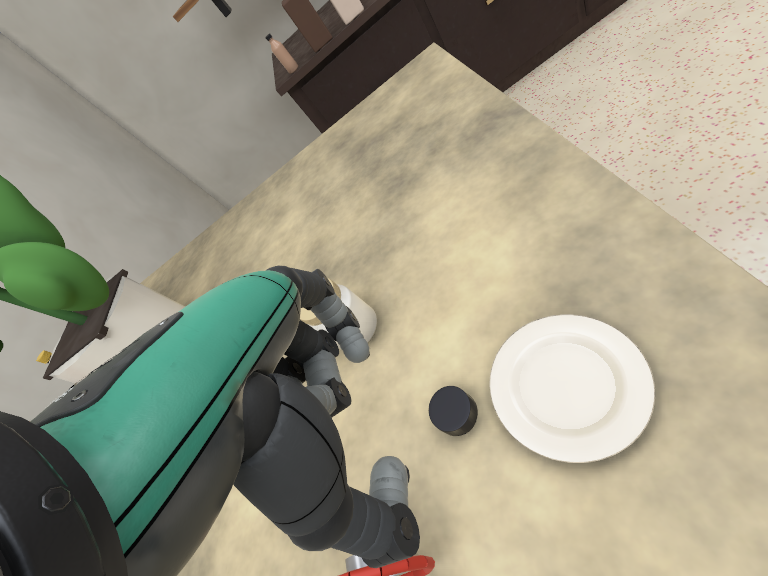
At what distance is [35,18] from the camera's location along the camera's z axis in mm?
2260

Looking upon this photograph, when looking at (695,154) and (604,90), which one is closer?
(695,154)

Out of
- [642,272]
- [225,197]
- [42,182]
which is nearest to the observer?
[642,272]

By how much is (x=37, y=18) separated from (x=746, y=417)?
3.58 metres

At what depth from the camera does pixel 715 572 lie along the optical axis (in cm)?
28.3

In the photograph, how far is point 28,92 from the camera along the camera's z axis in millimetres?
2196

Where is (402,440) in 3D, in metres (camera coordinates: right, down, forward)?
(0.024, 0.197, 0.477)

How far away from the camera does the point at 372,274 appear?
0.67 meters

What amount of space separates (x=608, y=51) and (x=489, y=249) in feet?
6.64

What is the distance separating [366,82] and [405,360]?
1872 mm

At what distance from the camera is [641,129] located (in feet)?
5.10

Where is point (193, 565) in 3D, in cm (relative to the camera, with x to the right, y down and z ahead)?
(-28.8, 42.0, 55.9)

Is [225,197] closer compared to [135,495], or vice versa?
[135,495]

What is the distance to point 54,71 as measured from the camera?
2.45 meters

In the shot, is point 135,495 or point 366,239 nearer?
point 135,495

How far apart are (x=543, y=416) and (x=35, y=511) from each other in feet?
1.39

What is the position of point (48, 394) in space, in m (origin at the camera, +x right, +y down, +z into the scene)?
(-1.320, 0.419, 1.454)

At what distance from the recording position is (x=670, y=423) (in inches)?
13.44

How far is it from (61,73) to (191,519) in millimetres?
3528

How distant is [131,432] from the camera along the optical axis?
0.07 meters

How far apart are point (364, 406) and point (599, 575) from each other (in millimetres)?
314

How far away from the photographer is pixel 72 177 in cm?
212.7

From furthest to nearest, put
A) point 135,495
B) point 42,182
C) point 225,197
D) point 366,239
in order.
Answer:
point 225,197, point 42,182, point 366,239, point 135,495
